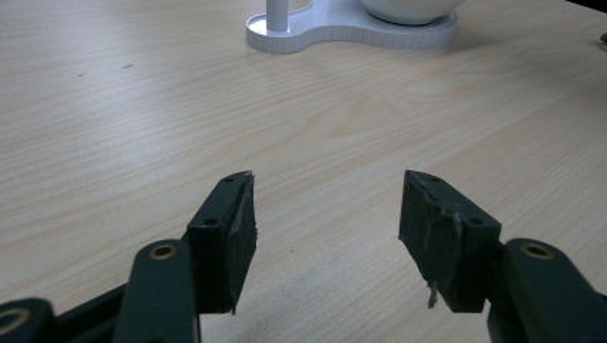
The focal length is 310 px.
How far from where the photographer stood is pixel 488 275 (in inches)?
2.77

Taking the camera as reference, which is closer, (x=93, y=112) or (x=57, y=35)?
(x=93, y=112)

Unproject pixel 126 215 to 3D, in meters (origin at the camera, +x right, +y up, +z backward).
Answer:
(-0.087, -0.021, -0.152)

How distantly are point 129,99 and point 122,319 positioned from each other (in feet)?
0.68

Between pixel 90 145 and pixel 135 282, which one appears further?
pixel 90 145

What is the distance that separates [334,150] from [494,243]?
13.4cm

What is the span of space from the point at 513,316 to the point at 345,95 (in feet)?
0.67

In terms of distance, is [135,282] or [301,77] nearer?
[135,282]

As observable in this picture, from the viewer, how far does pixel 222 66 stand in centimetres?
26.1

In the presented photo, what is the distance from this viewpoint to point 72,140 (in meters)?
0.18

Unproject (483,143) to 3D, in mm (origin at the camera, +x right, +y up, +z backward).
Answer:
(125, 20, -216)

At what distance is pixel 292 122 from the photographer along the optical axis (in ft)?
0.70

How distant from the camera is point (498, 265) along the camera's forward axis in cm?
6.8

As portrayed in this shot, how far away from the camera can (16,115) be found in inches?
7.78

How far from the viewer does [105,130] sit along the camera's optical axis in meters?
0.19

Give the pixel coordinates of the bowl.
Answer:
(408, 7)

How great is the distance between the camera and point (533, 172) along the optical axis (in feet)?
0.65

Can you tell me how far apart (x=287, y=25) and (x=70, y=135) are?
0.648ft
